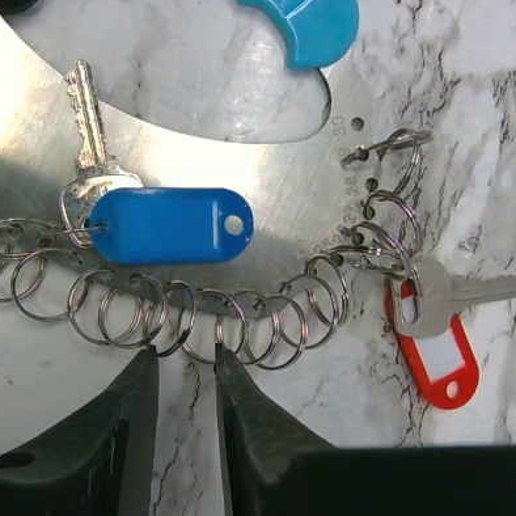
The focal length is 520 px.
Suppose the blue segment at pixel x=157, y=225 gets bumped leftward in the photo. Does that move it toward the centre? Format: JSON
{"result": "no"}
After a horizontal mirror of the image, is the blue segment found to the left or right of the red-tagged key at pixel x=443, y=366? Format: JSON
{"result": "right"}
